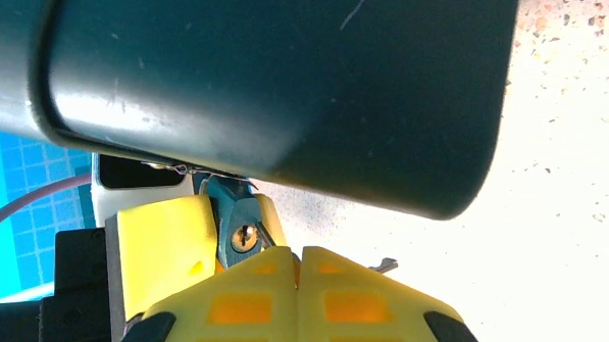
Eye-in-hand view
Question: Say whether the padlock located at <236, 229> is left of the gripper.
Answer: yes

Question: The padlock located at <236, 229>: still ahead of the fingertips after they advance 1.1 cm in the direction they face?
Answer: yes

